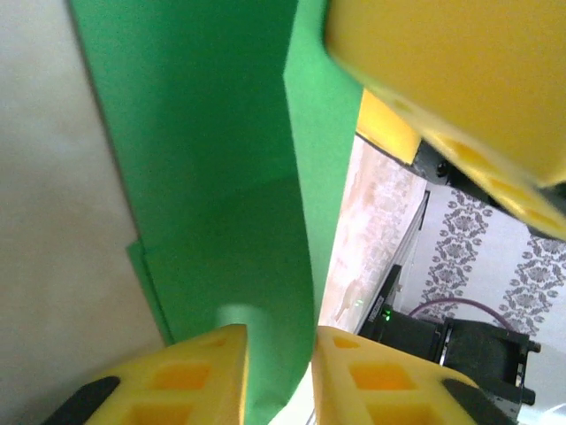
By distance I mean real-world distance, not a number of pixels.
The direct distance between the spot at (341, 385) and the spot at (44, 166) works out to 6 cm.
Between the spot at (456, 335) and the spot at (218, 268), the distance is 35 cm.
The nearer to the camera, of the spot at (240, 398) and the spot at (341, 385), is the spot at (341, 385).
